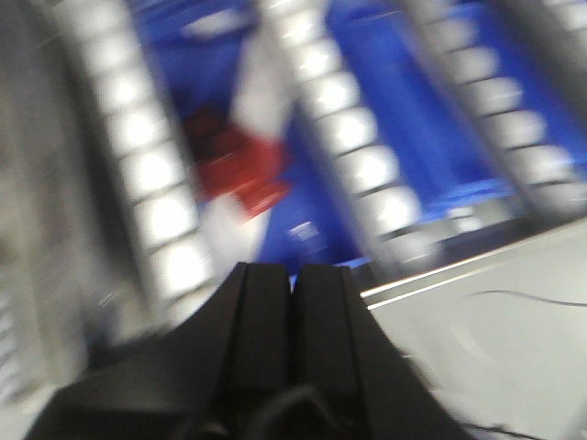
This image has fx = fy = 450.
the spot at pixel 211,344 camera depth: 0.086 m
the spot at pixel 117,18 depth: 0.344 m
the spot at pixel 323,157 to the spot at pixel 102,414 dist: 0.276 m
